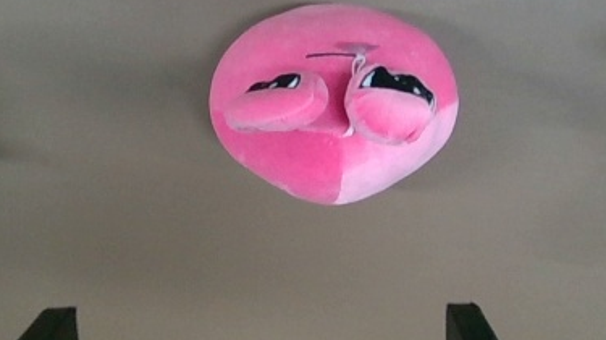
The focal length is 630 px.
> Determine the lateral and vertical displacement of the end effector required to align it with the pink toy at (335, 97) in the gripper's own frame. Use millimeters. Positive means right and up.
[33, 26]
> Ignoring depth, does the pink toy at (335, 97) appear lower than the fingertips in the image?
no
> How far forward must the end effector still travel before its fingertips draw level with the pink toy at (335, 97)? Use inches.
9.5
